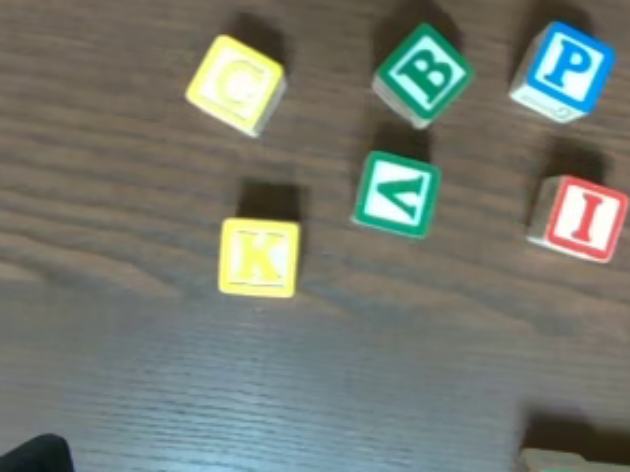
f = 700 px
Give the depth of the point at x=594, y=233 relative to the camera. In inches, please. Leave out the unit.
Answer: 11.1
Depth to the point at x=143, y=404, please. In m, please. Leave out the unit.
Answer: 0.320
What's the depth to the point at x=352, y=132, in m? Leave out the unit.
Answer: 0.314
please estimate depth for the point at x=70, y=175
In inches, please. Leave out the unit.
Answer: 12.5
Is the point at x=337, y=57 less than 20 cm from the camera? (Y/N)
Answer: N.
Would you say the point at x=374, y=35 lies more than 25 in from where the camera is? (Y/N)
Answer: N.
